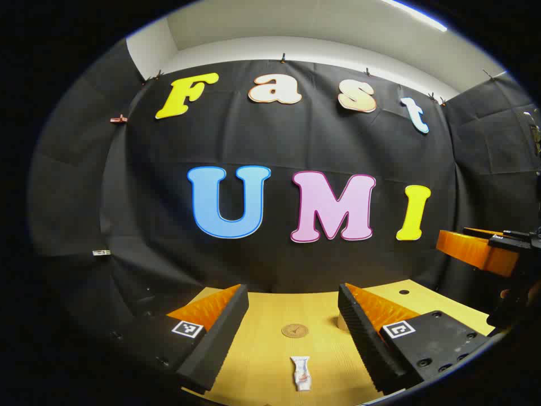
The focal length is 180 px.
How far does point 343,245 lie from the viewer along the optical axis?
0.694 metres

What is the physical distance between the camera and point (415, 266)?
2.184 feet

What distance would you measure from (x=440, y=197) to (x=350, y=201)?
550 millimetres

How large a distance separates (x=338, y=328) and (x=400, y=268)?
19.89 inches

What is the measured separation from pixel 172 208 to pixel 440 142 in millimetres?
1426

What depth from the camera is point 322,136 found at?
0.679m

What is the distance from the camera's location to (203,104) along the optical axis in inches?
27.98

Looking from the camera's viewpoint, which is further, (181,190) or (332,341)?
(181,190)

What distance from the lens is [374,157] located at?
2.187ft

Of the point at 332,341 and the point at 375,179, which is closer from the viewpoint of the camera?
the point at 332,341

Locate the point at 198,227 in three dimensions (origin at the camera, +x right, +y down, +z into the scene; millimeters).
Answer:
(-298, 111, 697)

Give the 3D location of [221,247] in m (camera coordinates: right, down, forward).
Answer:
(-0.207, 0.208, 0.713)

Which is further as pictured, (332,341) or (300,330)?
(300,330)

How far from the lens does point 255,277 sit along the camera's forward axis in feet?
2.376

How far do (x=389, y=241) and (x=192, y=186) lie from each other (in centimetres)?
90.6

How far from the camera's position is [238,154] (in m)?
0.698

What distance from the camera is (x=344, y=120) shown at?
67.3 centimetres
